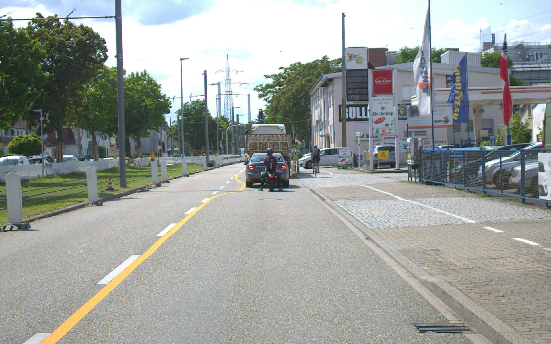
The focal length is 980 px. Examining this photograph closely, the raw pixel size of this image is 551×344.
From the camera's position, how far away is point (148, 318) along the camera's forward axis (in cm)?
901

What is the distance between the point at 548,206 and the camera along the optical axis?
22122 millimetres

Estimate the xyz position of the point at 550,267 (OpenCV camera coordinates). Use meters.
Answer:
(3.30, 1.17, 11.71)

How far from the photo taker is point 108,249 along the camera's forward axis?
15.2 meters

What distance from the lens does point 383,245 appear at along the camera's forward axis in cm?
1590

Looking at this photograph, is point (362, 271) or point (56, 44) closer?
point (362, 271)

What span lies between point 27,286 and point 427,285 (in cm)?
460

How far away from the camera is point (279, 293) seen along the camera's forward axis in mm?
10491

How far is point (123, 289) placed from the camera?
35.6 ft

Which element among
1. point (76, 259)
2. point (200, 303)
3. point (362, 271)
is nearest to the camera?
point (200, 303)

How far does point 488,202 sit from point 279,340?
55.3ft

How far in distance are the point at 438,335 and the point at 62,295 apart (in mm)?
4224

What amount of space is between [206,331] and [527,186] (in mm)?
16508

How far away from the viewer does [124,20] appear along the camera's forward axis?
141 feet

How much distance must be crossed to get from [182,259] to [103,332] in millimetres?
5453

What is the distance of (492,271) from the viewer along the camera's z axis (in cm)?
1195

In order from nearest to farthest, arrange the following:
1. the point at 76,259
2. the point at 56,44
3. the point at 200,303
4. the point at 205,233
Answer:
the point at 200,303 < the point at 76,259 < the point at 205,233 < the point at 56,44

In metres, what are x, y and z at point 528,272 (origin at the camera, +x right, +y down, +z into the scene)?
(2.99, 1.21, 11.56)

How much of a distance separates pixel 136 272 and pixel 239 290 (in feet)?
6.33

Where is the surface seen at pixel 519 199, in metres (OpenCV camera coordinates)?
(6.20, 0.78, 24.81)

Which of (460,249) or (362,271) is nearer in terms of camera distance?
(362,271)

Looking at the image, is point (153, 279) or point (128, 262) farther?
point (128, 262)

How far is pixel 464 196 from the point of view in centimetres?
2796
